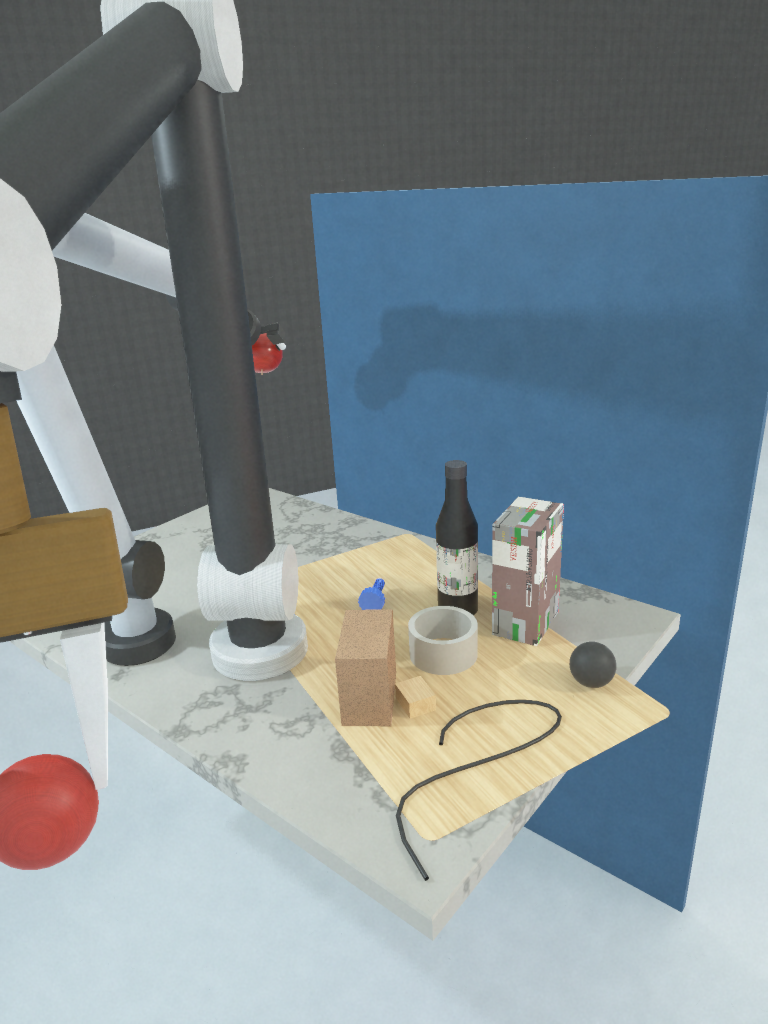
### In terms of distance from the camera, by what margin does the surface at (164, 126) exceed the surface at (25, 841) (cm)?
Roughly 29.8 centimeters.

### what depth is the ball located at (592, 664) at
[cm]
Roughly 89.7 centimeters.

### How far from the camera would you say the box located at (526, 569) is (cm)?
Roughly 97.2 centimeters.

### How far away from the viewer does the bottle located at (457, 543) sit (cm)?
Roughly 103.3 centimeters.

